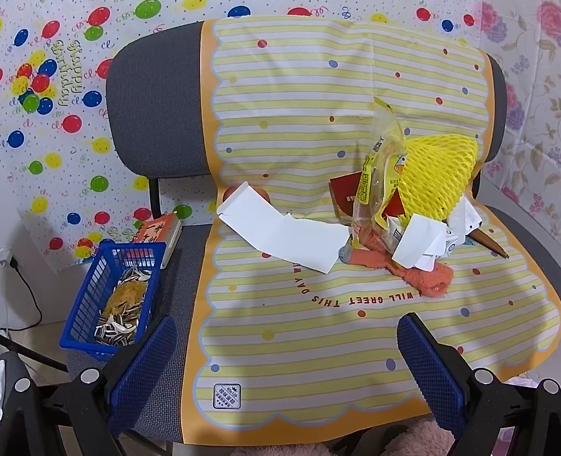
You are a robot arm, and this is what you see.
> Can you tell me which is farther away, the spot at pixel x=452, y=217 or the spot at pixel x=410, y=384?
spot at pixel x=452, y=217
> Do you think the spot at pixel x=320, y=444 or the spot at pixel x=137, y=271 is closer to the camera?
spot at pixel x=320, y=444
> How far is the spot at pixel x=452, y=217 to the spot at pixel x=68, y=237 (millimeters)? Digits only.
886
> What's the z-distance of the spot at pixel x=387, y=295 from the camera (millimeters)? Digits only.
330
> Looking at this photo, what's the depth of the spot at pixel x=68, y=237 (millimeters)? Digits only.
610
